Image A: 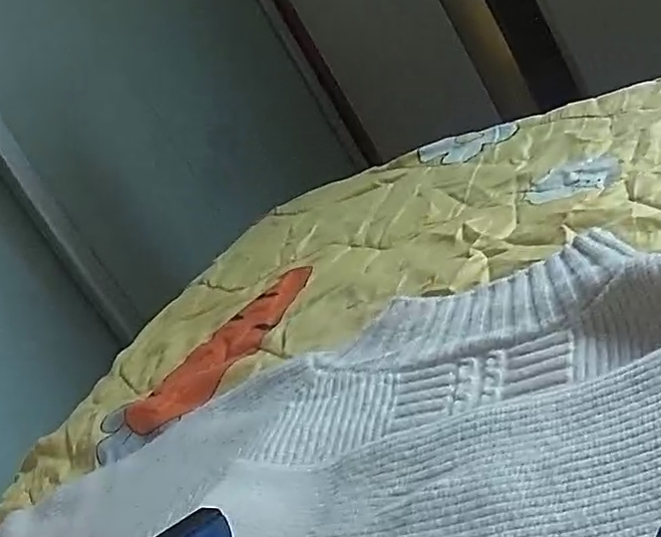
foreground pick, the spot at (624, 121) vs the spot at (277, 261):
spot at (624, 121)
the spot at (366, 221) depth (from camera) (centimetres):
64.4
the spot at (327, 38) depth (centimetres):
159.0
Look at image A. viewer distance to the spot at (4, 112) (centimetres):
98.6
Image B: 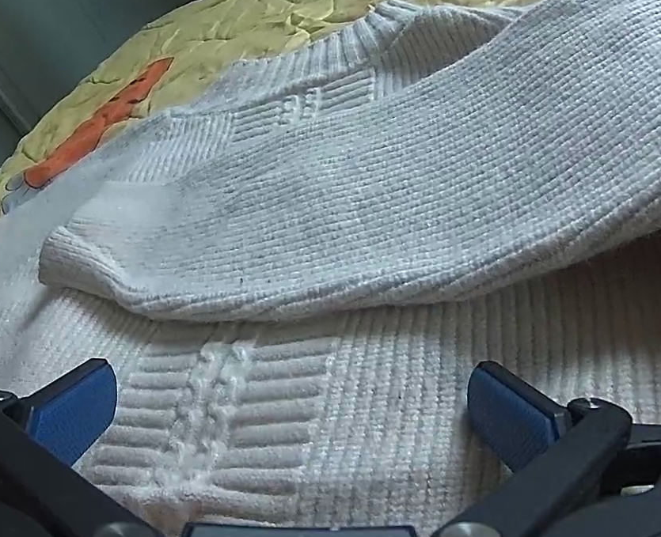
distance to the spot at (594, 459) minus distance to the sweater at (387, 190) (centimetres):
-14.4
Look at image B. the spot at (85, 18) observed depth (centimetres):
108.0
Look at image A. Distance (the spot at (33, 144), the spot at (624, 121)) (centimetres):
81.8
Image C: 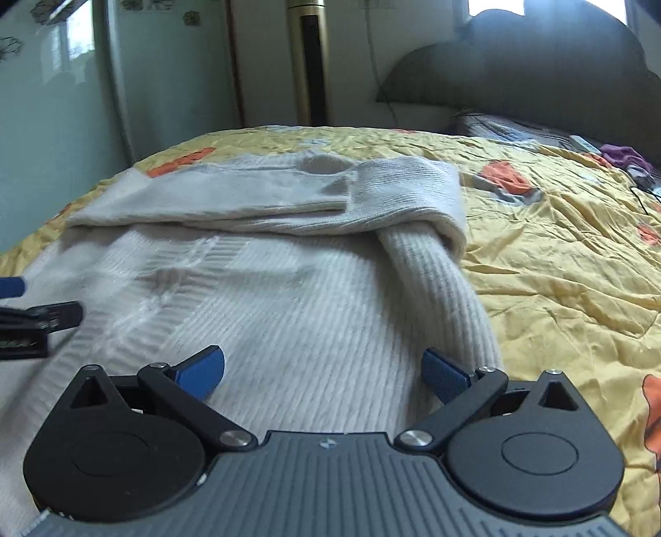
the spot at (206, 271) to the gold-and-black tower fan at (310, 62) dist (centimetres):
96.9
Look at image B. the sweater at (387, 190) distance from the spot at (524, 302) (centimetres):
7.5
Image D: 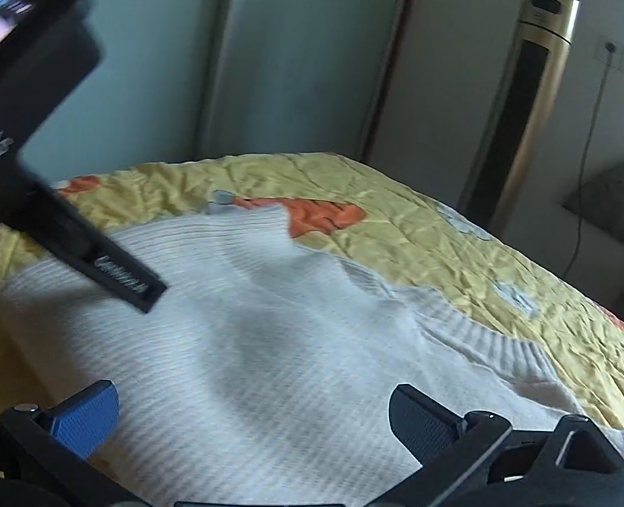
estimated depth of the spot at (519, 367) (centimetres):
34.0
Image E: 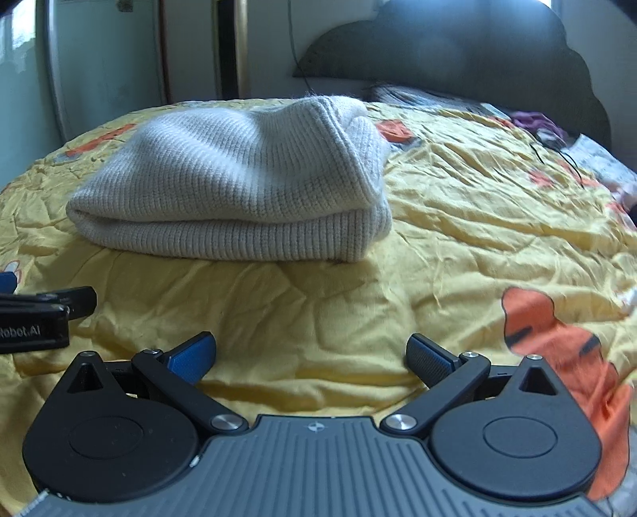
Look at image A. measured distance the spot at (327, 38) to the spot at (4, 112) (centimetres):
80.7
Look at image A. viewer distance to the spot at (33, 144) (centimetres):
101.7
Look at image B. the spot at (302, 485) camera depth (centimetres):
15.5
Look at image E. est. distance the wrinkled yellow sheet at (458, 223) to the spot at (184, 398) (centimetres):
23.0
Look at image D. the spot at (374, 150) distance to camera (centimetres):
161.9
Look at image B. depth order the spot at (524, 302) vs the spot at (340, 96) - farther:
spot at (340, 96)
